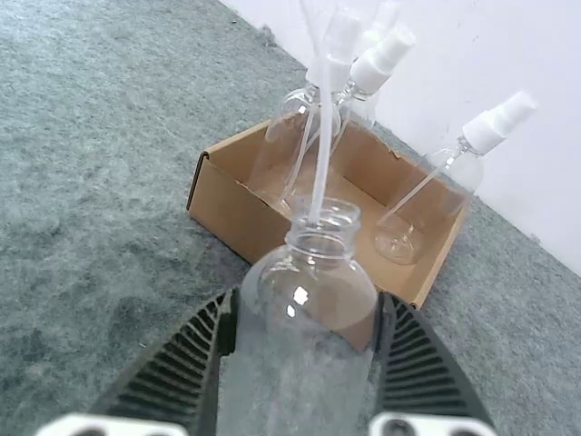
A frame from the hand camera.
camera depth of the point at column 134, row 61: 0.384 m
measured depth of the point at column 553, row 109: 0.391 m
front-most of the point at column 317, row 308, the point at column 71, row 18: the point at column 317, row 308
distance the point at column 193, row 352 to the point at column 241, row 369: 0.029 m
